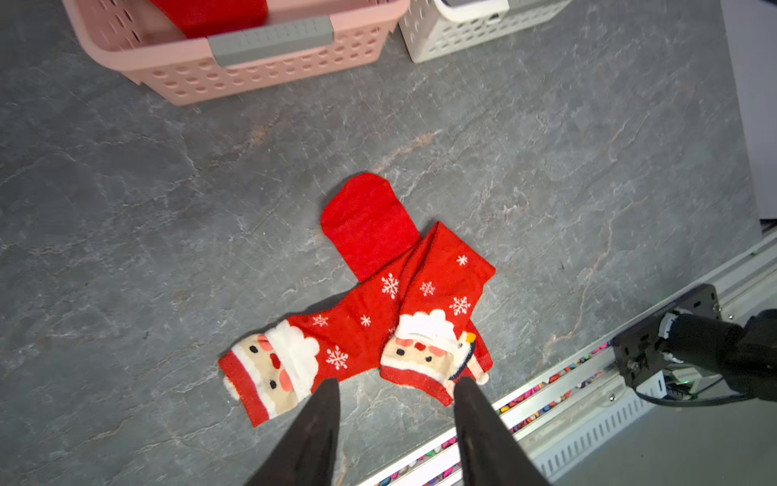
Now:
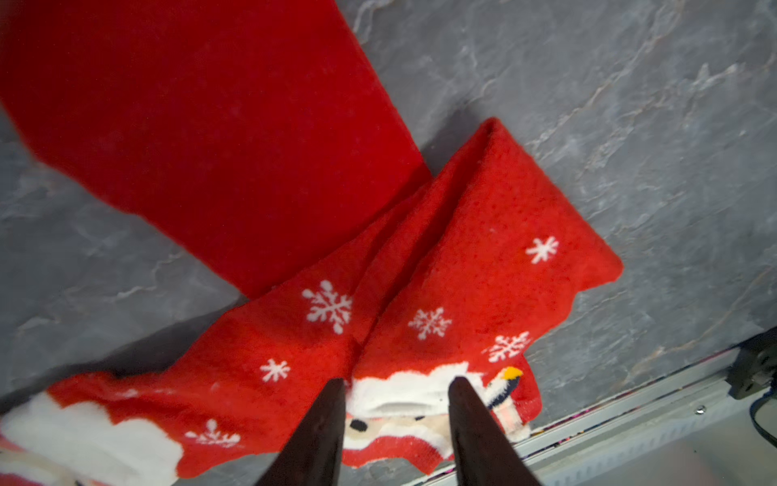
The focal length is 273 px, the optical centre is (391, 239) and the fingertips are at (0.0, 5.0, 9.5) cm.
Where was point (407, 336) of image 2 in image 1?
[419, 294]
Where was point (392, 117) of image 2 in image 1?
[410, 222]
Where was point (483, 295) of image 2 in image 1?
[445, 277]
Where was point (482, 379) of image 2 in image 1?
[453, 330]
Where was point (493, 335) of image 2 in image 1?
[452, 297]
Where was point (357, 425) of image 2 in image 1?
[400, 352]
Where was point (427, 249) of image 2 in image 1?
[423, 260]
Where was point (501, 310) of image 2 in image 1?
[453, 285]
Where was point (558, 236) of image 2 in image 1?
[466, 255]
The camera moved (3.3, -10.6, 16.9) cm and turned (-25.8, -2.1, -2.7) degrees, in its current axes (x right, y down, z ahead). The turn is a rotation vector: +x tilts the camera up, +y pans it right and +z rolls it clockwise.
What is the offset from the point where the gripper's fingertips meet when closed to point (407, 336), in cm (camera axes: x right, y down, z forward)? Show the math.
Match in image 1: (419, 294)
Lens distortion: small
With the camera's turn undone = (419, 294) rotated by (25.8, 2.1, 2.7) degrees = (430, 170)
Disparity in y = 170 - 336 = -166 px
Pixels from centre = 170 - 239 = -69 px
Depth = (focal length * move down - pixels from centre * move ahead) / disparity = (273 * (-10.6) - (-69) * 16.9) / (-166) = (-2893.8 - (-1166.1)) / (-166) = -1727.7 / (-166) = 10.4 cm
Right of the camera ≈ 0.6 cm
Down from the camera ≈ 3.4 cm
Offset = (right, down, depth) - fingertips = (0.6, 3.4, 10.4) - (0.0, 5.0, 9.5) = (0.6, -1.6, 0.9) cm
Between the fingers? no
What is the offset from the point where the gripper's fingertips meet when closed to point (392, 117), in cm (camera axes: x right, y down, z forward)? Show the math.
Match in image 1: (410, 222)
Lens distortion: small, but non-square pixels can throw off triangulation
Estimated depth ≈ 8.5 cm
Right of the camera ≈ 0.0 cm
Down from the camera ≈ -3.5 cm
Offset = (right, down, depth) - fingertips = (0.0, -3.5, 8.5) - (0.0, 5.0, 9.5) = (0.0, -8.5, -1.0) cm
Between the fingers? no
